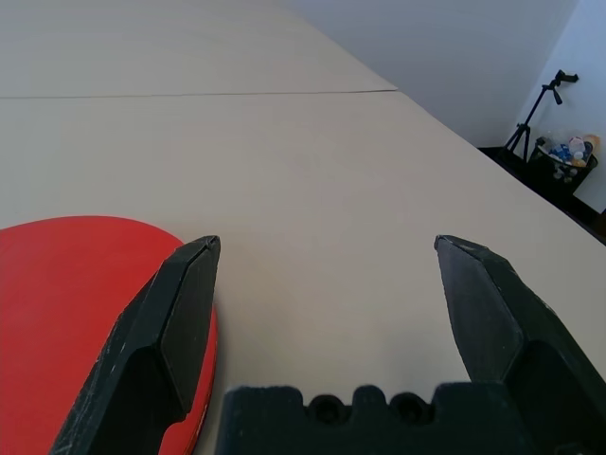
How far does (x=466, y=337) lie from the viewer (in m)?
0.10

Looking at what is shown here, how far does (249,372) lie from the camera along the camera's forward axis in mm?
142

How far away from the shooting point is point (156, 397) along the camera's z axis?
77 mm

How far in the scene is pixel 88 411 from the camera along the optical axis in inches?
2.40

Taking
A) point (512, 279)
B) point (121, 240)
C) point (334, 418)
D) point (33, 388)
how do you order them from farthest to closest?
point (121, 240) > point (33, 388) > point (512, 279) > point (334, 418)

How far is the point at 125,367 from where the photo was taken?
68 millimetres

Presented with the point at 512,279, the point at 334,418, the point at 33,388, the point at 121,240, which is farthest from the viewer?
the point at 121,240

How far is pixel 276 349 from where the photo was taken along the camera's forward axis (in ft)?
0.49

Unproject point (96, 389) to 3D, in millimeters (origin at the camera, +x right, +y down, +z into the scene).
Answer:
(-35, 28, 64)

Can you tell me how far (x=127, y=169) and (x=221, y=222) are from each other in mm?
85

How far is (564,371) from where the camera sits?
70mm

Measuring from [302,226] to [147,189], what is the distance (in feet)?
0.33

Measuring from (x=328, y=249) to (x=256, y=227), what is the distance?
0.04 m

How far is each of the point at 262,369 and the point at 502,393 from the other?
3.91 inches

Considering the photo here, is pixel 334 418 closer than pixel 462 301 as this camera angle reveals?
Yes

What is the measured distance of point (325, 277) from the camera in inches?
7.21

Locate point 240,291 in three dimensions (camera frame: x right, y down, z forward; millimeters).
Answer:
(-26, 30, 172)

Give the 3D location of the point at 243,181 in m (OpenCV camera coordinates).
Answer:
(-0.035, -0.030, 0.242)

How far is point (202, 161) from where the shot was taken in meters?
0.26

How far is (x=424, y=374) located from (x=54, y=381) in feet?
0.46

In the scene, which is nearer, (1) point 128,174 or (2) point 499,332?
(2) point 499,332

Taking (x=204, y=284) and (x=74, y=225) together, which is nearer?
(x=204, y=284)
